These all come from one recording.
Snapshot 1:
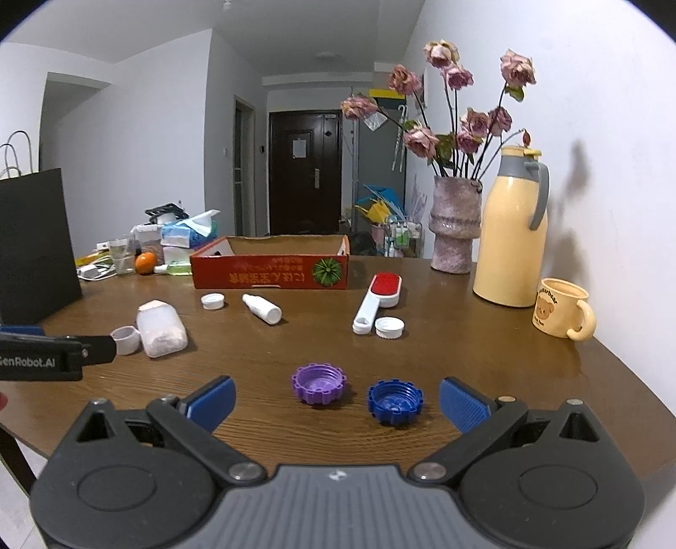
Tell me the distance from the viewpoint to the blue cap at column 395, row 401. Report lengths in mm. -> The z-distance from the camera to the blue cap at column 395, row 401 is 297mm.
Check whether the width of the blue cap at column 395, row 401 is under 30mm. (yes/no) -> No
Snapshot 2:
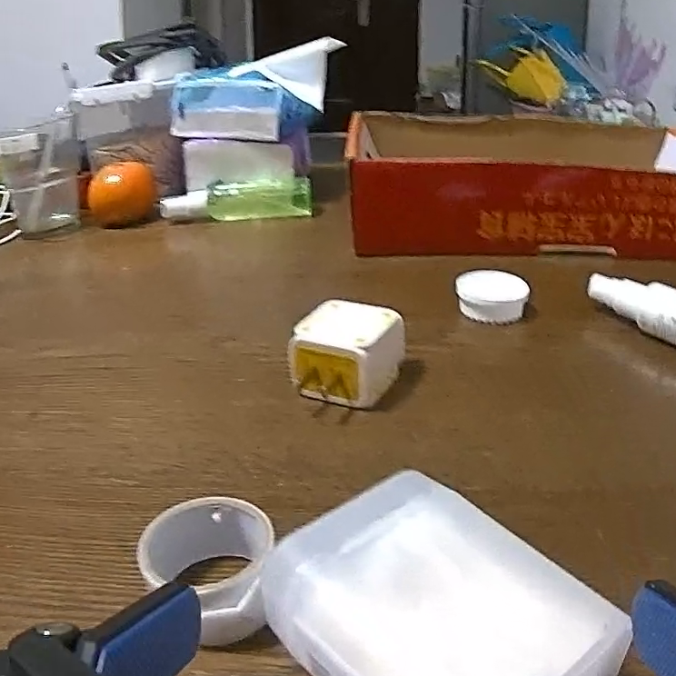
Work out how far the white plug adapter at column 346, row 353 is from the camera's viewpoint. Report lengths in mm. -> In camera coordinates, the white plug adapter at column 346, row 353 has a depth of 293mm.
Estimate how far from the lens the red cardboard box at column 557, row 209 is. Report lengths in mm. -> Measured from the camera, the red cardboard box at column 557, row 209 is 452mm away.
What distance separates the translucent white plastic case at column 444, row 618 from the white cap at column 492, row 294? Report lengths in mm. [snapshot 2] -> Going straight from the translucent white plastic case at column 444, row 618 to the white cap at column 492, row 294 covers 255mm.
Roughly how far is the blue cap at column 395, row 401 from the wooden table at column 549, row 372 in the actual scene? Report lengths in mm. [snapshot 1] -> Between the blue cap at column 395, row 401 and the wooden table at column 549, row 372, the distance is 231mm.
